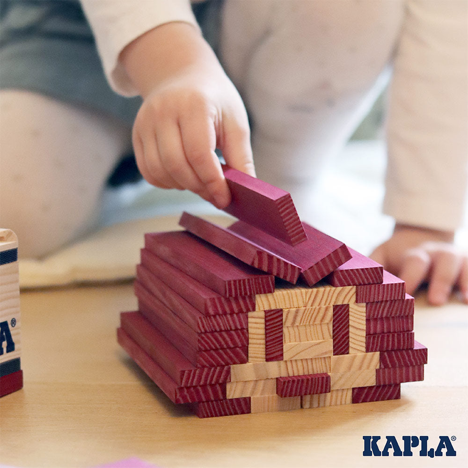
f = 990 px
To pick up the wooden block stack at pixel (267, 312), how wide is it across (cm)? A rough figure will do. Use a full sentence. The width of the wooden block stack at pixel (267, 312) is 11 centimeters.
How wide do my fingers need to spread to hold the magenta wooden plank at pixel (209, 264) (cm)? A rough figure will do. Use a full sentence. The width across the magenta wooden plank at pixel (209, 264) works out to 2 centimeters.
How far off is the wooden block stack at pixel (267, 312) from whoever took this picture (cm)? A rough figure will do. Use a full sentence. The range from the camera to the wooden block stack at pixel (267, 312) is 47 centimeters.
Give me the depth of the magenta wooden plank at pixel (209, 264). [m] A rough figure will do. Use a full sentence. In this image, the depth of the magenta wooden plank at pixel (209, 264) is roughly 0.49 meters.
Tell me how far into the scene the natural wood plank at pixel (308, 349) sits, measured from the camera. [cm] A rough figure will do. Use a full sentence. Relative to the camera, the natural wood plank at pixel (308, 349) sits at a depth of 47 centimeters.
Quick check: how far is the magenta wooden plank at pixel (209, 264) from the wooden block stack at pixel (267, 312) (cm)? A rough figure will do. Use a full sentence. The segment joining the magenta wooden plank at pixel (209, 264) and the wooden block stack at pixel (267, 312) has a length of 4 centimeters.
